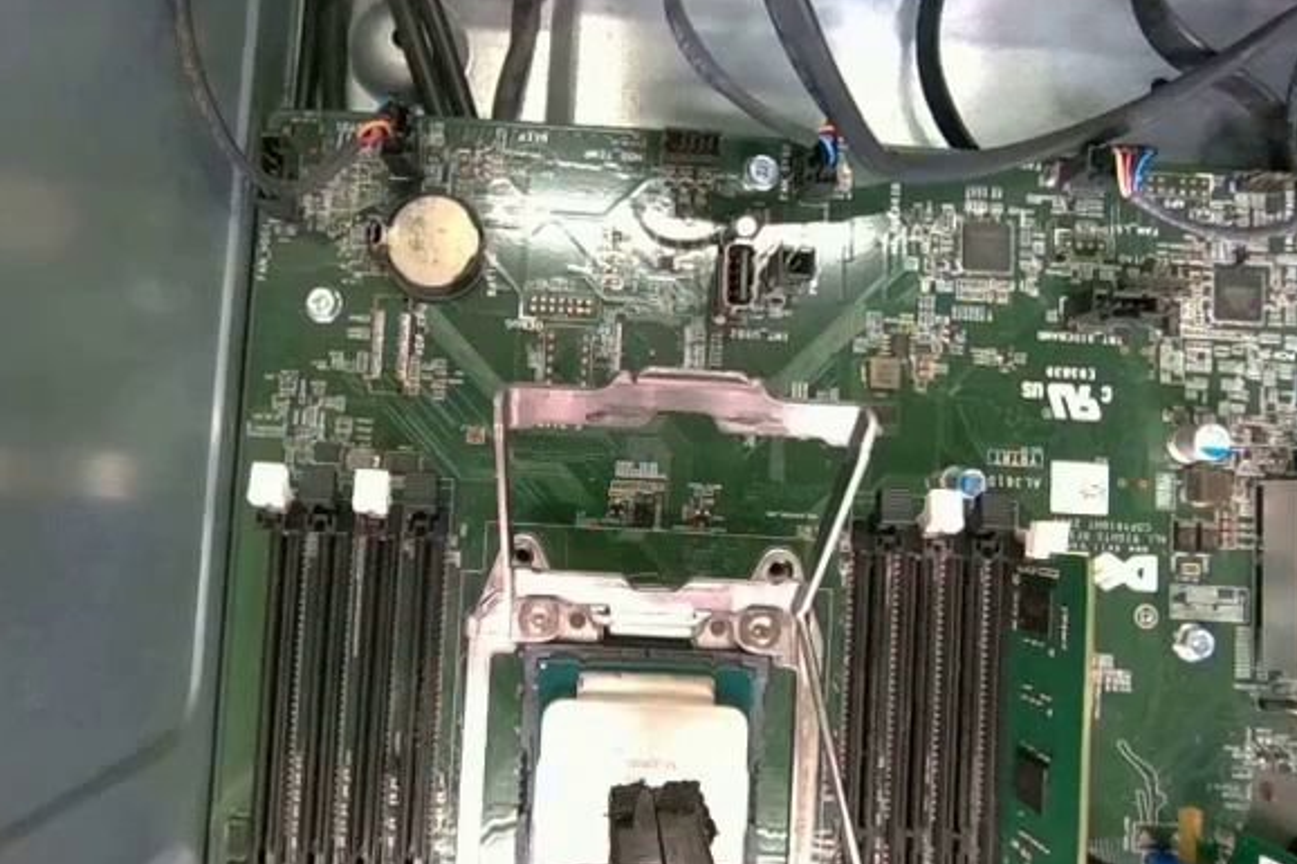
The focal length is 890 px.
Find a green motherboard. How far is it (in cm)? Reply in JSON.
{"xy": [1040, 701], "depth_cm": 17.4}
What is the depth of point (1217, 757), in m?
0.193
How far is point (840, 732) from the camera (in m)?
0.190
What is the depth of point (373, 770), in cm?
18.7
